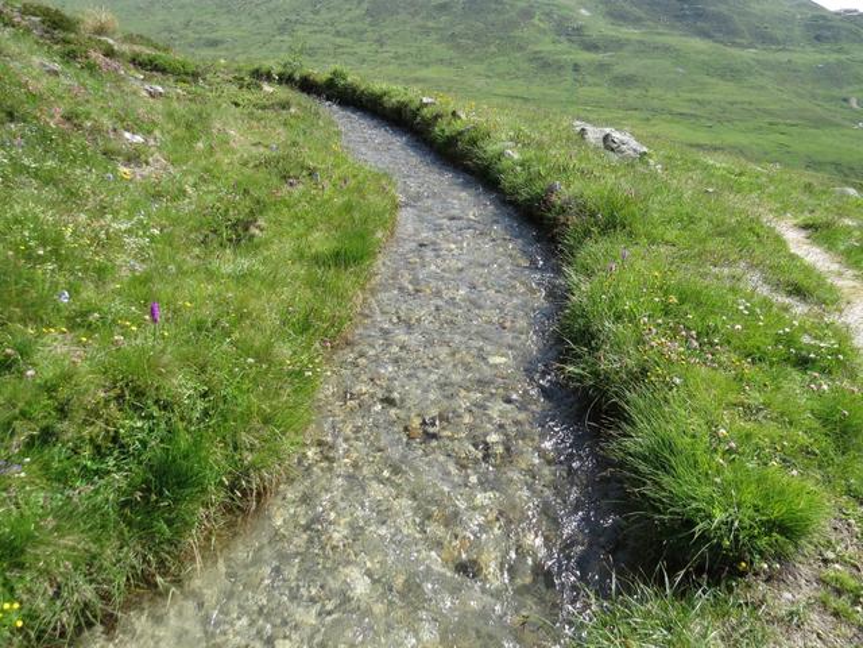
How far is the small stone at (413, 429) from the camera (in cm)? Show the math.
Opposite edges: (413, 415), (413, 440)
Actual span ≈ 35.6 cm
Span in the image = 440 - 415 = 25 px
Focal length ≈ 520 px
Distance from the camera = focal length · actual span / span in the image = 520 · 35.6 / 25 = 740.5 cm
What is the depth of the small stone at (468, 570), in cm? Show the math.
Opposite edges: (454, 569), (482, 569)
Actual span ≈ 30.9 cm
Span in the image = 482 - 454 = 28 px
Distance from the camera = focal length · actual span / span in the image = 520 · 30.9 / 28 = 573.9 cm
